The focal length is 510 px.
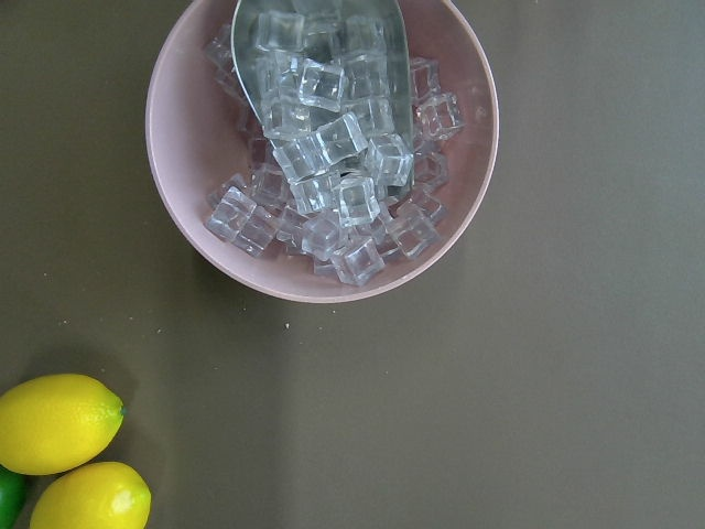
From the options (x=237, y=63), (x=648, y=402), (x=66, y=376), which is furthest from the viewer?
(x=648, y=402)

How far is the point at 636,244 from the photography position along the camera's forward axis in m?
0.38

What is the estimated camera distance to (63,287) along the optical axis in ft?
1.28

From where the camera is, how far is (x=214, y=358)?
0.39m

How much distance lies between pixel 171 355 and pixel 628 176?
37.0cm

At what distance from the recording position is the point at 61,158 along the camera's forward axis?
38.6 centimetres

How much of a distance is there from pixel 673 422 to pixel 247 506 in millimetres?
334

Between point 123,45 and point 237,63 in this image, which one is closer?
point 237,63

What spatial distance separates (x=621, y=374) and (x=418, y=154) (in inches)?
9.05

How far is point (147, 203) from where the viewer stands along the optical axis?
387 mm

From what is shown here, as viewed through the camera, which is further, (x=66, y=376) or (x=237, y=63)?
(x=66, y=376)

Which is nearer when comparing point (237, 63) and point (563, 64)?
point (237, 63)

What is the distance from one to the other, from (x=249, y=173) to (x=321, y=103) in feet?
0.31

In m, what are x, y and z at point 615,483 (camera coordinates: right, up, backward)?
(0.201, -0.169, -0.390)

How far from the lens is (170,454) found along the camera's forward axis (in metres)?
0.40

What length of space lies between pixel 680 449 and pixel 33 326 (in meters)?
0.51

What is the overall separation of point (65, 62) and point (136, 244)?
146 millimetres

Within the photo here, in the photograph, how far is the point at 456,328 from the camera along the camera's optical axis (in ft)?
1.27

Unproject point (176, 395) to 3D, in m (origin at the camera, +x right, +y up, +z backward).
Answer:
(-0.137, -0.102, -0.393)

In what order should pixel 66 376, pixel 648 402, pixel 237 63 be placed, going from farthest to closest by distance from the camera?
pixel 648 402 > pixel 66 376 > pixel 237 63

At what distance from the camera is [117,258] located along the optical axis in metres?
0.39

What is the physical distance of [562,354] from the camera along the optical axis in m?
0.39

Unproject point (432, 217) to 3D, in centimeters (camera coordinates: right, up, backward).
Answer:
(4.8, 2.8, -31.5)
